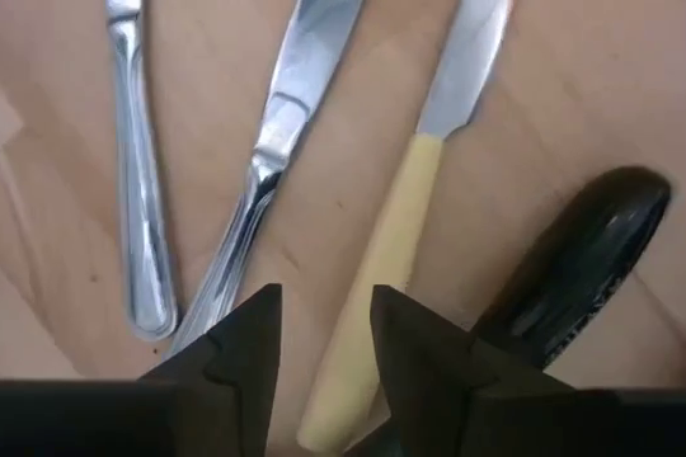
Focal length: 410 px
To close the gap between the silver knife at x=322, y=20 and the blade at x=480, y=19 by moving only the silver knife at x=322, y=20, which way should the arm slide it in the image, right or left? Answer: Right.
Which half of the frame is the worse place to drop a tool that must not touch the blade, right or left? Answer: Right.
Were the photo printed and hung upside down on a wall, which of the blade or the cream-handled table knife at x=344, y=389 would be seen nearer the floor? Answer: The blade.
